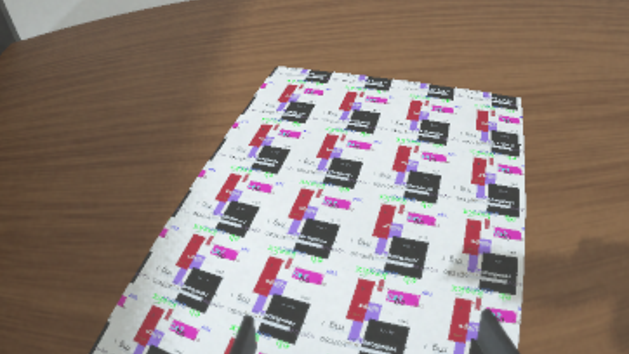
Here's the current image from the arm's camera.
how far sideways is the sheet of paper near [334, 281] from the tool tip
left: 1.1 centimeters
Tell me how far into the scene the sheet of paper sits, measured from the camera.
20.3 centimeters
